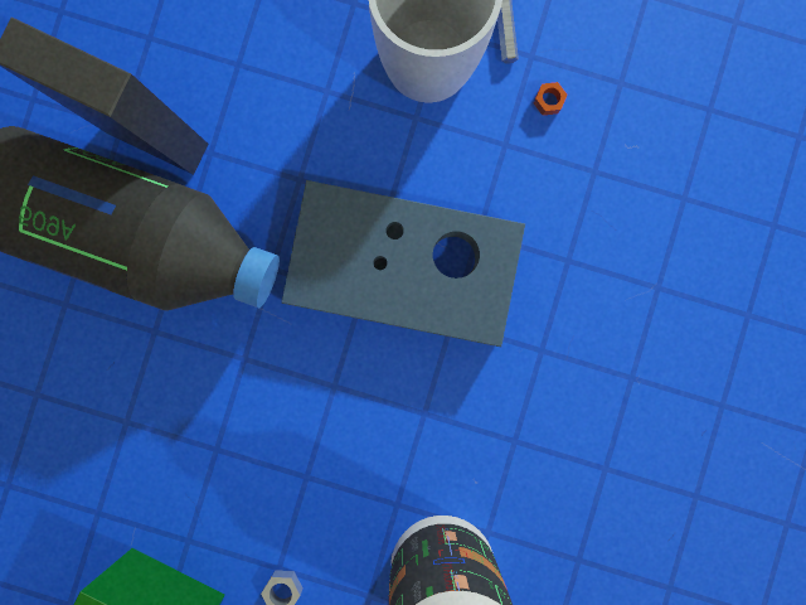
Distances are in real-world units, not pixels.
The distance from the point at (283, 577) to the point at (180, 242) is 7.7 inches.
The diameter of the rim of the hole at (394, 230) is 0.4 inches.
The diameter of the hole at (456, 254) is 1.0 inches.
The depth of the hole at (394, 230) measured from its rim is 0.4 inches.
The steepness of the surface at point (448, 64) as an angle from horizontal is 89°.
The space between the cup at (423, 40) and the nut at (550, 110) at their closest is 1.6 inches.
